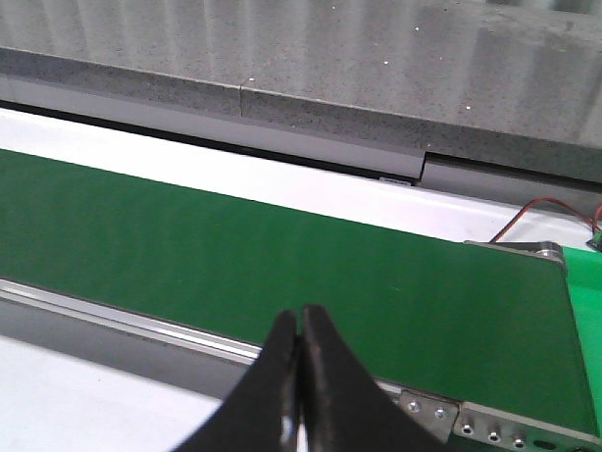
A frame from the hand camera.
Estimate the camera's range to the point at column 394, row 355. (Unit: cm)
~31cm.
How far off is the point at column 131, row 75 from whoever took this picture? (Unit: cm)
~61cm.
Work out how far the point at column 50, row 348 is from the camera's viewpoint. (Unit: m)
~0.38m.
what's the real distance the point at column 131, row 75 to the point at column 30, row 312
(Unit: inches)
~14in.
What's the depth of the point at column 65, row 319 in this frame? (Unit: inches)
~14in.
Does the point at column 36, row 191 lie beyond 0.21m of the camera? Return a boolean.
True
